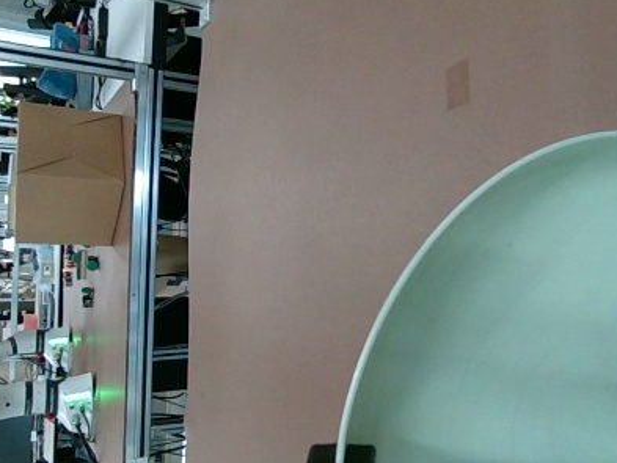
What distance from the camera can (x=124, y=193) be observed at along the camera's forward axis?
1737 millimetres

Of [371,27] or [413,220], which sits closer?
[413,220]

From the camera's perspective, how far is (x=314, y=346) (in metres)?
0.569

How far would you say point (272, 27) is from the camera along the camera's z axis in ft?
2.322

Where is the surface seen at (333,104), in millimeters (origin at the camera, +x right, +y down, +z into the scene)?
(24, -114, 553)

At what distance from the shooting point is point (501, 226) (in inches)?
5.87

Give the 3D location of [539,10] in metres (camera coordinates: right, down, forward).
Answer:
(0.127, -0.122, 0.324)

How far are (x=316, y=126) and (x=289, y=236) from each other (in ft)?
0.393

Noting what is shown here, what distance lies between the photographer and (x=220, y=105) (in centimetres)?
88.4

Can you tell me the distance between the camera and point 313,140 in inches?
23.25

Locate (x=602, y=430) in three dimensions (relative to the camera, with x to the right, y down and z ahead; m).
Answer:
(0.083, 0.057, 0.162)

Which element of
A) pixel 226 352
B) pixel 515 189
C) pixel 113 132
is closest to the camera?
pixel 515 189

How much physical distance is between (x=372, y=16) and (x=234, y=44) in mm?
378

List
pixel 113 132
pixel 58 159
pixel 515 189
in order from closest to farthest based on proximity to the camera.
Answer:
pixel 515 189
pixel 58 159
pixel 113 132

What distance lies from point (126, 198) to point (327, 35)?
126.4 cm

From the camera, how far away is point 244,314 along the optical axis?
0.759 m

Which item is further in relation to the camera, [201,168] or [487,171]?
[201,168]

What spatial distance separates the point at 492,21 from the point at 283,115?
1.087 feet

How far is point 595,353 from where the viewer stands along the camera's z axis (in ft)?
0.524

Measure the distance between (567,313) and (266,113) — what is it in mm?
589

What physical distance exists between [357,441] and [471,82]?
0.284 m

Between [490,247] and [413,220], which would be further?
[413,220]

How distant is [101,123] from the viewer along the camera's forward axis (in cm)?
176.3
